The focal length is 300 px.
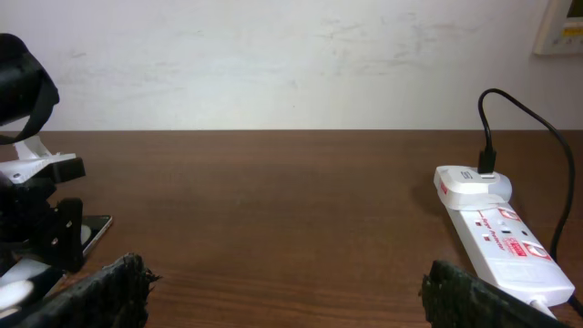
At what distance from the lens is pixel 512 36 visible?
1.643ft

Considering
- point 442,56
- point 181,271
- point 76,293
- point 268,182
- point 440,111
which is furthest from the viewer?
point 440,111

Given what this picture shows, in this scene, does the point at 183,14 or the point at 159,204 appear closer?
the point at 159,204

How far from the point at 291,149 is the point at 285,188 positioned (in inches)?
4.99

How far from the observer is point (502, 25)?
0.495 meters

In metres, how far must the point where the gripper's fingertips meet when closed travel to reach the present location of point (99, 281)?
0.052

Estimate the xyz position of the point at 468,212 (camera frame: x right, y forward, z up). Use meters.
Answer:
(0.201, 0.328, -0.056)

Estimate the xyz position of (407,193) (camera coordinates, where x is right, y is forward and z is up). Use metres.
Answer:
(0.166, 0.411, -0.043)

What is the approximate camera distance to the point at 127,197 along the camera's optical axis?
0.450 m

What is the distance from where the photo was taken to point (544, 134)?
54.2 cm

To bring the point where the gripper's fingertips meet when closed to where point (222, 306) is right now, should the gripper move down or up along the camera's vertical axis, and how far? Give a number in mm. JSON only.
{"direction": "down", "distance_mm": 100}

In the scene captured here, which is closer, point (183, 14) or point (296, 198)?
point (296, 198)

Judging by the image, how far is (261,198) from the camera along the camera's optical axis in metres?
0.425

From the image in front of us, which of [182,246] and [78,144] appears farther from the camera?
[78,144]

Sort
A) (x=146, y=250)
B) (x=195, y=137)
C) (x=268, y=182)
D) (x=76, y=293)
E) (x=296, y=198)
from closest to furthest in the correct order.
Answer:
(x=76, y=293) < (x=146, y=250) < (x=296, y=198) < (x=268, y=182) < (x=195, y=137)

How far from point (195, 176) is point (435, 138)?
444mm

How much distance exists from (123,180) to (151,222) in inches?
5.86

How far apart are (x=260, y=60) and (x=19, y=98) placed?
0.399m

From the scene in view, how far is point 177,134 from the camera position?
66.0 centimetres

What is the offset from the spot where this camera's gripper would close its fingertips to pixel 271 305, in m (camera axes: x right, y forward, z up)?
(-0.016, 0.180, -0.098)

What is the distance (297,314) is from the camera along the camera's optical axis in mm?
264

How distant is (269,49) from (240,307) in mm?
456

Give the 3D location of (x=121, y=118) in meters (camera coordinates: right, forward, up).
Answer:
(-0.387, 0.680, 0.102)

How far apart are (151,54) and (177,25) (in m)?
0.085

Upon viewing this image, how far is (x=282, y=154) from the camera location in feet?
1.778

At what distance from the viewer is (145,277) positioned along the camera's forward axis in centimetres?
9.7

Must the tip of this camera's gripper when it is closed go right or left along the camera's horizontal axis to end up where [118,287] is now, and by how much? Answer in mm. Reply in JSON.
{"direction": "left", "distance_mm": 46}
